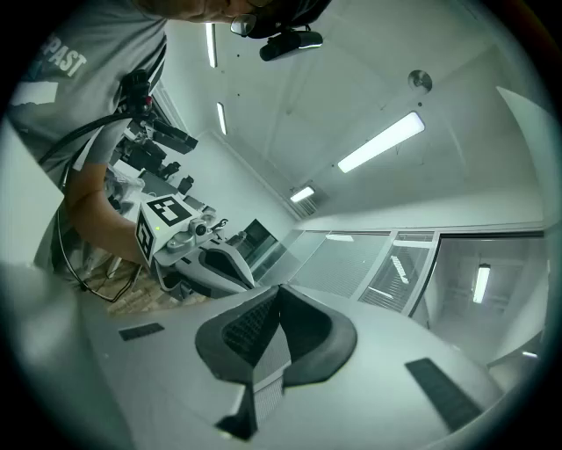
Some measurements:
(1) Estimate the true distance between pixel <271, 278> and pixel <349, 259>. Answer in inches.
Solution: About 73.0 inches.
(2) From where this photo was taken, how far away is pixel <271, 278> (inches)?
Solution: About 109.6 inches.
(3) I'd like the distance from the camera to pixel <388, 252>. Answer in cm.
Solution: About 103.6 centimeters.
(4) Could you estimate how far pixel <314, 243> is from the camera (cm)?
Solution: About 246.7 centimeters.
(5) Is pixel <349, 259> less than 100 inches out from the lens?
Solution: Yes.
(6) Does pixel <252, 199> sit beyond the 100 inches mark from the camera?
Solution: Yes.
